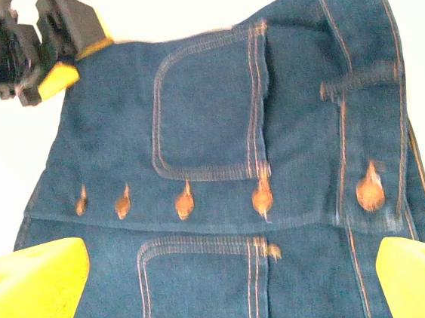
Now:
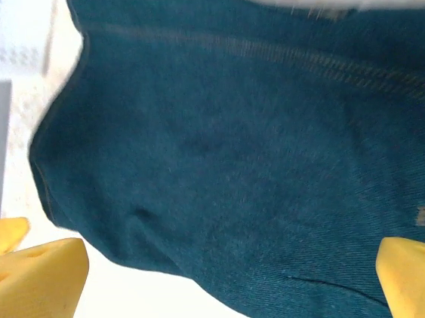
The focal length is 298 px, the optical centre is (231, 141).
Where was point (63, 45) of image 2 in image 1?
[41, 132]
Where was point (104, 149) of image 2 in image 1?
hidden
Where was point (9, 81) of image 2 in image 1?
out of view
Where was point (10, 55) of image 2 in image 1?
out of view
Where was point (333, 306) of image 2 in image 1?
out of view
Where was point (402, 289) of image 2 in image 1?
on the gripper
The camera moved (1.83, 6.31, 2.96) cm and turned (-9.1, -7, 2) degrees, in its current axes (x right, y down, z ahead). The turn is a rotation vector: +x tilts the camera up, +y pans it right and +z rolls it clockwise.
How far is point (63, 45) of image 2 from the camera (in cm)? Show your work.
Match in image 1: (41, 132)
Lens distortion: small
Without the rotation = (41, 132) rotated by (9.1, 7, -2) degrees = (85, 92)
Shift in y = 92 − 45 = 47 px
Pixels from centre = 92 − 141 = -49 px
Depth = (focal length × move down − pixels from centre × move ahead) / shift = (298 × 6.31 − (-49) × 2.96) / 47 = (1880.38 − (-145.04)) / 47 = 2025.42 / 47 = 43.1 cm
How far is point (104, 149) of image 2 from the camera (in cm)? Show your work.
Match in image 1: hidden, so can't triangulate
Depth ≈ 30.2 cm
